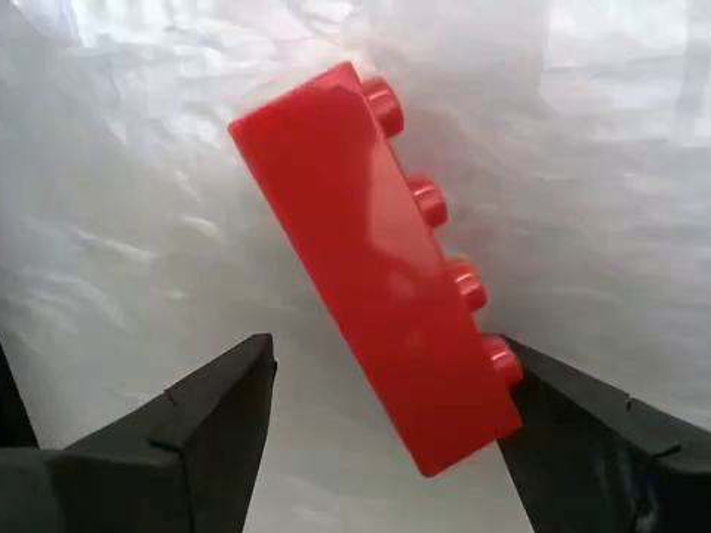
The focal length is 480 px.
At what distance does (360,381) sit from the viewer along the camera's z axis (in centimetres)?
12.4

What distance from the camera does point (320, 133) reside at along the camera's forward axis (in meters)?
0.07

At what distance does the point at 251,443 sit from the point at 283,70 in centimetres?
7.3

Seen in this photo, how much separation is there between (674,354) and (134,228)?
128 mm

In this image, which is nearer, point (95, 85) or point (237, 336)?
point (95, 85)

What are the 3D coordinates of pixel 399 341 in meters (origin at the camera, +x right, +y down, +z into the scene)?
(0.007, 0.012, 0.080)

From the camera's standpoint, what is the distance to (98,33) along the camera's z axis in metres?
0.10

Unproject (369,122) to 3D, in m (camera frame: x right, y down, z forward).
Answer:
(0.002, -0.021, 0.071)

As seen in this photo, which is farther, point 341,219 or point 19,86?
point 19,86

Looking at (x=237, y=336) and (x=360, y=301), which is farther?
(x=237, y=336)

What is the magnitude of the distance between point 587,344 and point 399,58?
73 millimetres

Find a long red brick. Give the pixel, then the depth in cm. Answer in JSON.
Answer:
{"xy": [376, 253], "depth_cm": 7.6}

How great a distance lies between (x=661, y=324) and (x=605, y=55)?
0.06 metres

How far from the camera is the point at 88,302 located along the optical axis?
0.426 feet

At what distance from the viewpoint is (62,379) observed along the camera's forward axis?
0.14 metres

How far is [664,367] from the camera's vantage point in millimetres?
109

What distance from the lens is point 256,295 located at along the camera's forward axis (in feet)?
0.39

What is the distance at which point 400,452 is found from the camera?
0.430ft
